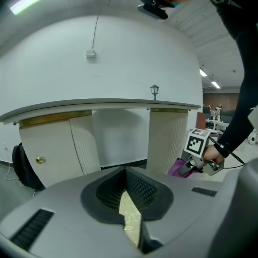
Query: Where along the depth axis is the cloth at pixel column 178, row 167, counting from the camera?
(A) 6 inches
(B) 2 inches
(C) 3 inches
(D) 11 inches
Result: (D)
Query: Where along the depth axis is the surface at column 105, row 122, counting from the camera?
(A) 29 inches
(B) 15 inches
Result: (A)
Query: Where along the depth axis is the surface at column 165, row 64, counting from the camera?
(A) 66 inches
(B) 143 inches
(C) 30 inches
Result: (C)
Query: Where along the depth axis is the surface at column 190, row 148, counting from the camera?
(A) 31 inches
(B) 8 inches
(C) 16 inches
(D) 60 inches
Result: (B)
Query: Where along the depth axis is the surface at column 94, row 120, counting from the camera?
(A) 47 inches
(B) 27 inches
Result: (B)
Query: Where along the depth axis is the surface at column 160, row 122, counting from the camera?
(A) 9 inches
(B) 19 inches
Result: (B)
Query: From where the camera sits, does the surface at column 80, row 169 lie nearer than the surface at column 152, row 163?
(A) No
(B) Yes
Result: (B)
